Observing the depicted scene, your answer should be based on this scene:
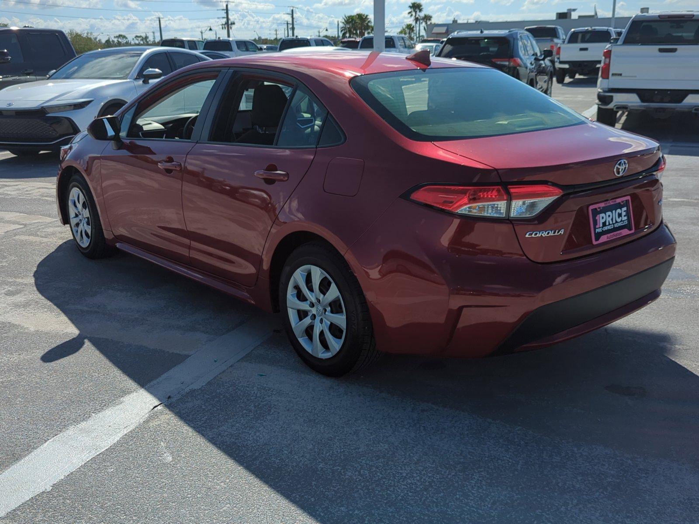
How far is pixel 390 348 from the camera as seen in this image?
3334 mm

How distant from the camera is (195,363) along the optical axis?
12.8 feet

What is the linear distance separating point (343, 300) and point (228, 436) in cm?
82

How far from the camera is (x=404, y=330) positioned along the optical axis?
3219mm

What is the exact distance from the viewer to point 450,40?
13773mm

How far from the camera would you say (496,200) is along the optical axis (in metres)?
2.92

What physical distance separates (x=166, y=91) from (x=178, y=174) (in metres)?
0.75

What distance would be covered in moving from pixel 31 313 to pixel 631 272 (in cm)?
369

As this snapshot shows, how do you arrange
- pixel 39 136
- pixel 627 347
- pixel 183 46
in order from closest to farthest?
1. pixel 627 347
2. pixel 39 136
3. pixel 183 46

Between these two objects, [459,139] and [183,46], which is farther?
[183,46]

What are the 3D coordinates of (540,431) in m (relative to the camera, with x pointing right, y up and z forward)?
(0.84, -0.75, 3.12)

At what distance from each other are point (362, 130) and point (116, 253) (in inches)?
129

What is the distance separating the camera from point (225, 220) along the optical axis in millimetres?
4047

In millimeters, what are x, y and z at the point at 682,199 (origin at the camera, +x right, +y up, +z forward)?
(3500, 654, 7430)

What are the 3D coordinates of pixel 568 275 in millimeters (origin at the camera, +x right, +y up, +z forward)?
(936, -59, 3021)

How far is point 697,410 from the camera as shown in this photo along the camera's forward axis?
10.7 feet

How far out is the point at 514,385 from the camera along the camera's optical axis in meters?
3.57

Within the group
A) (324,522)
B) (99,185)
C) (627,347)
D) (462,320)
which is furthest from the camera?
(99,185)

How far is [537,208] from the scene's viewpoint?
2945mm

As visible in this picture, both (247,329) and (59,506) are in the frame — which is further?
(247,329)

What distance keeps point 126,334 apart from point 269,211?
1.32 meters

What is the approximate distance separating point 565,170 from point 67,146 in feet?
14.4
